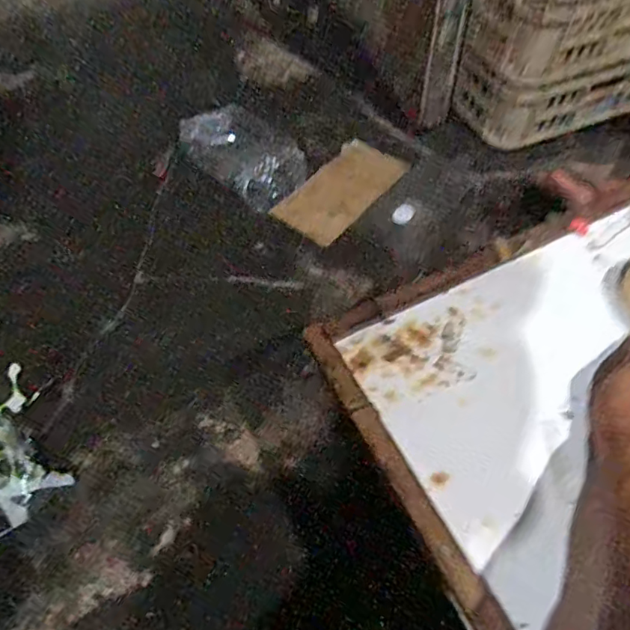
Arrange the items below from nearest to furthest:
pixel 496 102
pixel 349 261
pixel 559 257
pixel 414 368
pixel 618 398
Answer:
pixel 618 398, pixel 414 368, pixel 559 257, pixel 349 261, pixel 496 102

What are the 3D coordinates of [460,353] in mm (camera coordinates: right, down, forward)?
(135, 36, 504)

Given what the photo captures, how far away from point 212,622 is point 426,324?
38.9 cm

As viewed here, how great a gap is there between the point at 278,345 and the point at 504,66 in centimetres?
62.5

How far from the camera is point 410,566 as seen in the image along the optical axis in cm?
55.0

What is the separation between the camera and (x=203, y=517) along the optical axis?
64.7 cm

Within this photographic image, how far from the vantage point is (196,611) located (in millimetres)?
586

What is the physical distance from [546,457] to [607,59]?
0.830m

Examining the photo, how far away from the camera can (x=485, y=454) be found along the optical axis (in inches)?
17.69

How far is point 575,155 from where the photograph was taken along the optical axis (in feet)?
3.395

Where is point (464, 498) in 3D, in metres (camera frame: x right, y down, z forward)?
(0.117, 0.144, 0.425)

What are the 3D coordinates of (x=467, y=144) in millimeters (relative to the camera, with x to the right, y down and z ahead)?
(300, -337, 1068)

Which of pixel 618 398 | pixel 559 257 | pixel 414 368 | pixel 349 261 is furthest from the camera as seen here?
pixel 349 261

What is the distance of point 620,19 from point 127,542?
1071 mm

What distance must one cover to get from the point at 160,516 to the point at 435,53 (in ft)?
2.729

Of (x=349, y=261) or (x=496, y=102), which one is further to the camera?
(x=496, y=102)

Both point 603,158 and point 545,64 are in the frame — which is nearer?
point 545,64

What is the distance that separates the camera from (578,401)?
0.474m

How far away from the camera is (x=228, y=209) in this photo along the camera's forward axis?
34.88 inches

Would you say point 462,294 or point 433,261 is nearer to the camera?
point 462,294

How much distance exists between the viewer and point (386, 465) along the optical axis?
44.1 centimetres

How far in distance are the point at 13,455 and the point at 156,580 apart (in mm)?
254

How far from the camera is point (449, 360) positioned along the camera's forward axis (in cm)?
50.0
